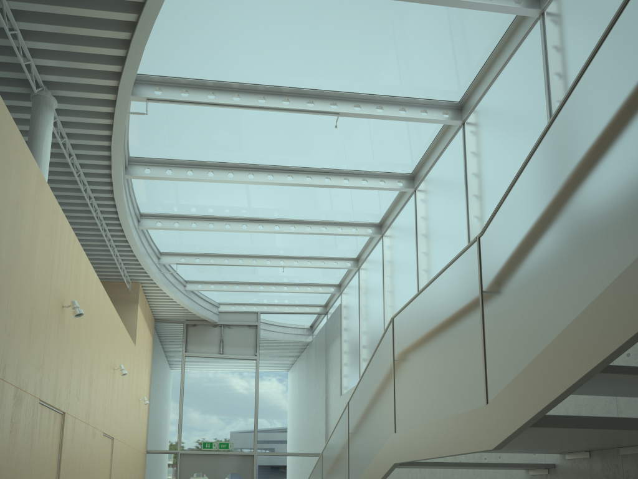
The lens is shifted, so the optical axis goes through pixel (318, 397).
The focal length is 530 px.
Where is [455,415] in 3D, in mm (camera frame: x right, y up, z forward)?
(841, -108, 3256)

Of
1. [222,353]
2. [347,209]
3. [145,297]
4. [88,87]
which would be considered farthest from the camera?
[222,353]

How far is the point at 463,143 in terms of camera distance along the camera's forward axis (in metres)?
6.90

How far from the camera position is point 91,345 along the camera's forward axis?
23.7 feet

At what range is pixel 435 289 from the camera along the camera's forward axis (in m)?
3.68

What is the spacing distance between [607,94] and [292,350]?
12886 millimetres

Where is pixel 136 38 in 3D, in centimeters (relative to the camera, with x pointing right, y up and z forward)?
(-169, 332, 489)

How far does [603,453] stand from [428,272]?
14.6 ft

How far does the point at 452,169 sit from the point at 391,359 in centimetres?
405

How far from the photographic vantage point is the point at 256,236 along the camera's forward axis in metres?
10.5

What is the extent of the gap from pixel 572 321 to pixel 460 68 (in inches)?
214

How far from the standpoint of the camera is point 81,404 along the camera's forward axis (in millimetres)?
6798

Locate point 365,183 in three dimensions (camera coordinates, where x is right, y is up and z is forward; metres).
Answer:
(0.77, 3.53, 8.73)

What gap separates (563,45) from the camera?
194 inches

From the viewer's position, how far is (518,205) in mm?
2693

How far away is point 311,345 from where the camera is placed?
15.0m

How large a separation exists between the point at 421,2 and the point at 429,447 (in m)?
4.37

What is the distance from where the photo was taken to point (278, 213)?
31.5ft

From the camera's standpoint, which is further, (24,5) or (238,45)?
(238,45)

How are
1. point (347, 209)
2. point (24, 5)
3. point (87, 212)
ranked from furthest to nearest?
point (347, 209) > point (87, 212) > point (24, 5)

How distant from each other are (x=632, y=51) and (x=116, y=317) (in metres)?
8.25

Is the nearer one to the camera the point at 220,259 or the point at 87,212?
the point at 87,212

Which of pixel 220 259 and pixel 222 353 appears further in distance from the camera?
pixel 222 353
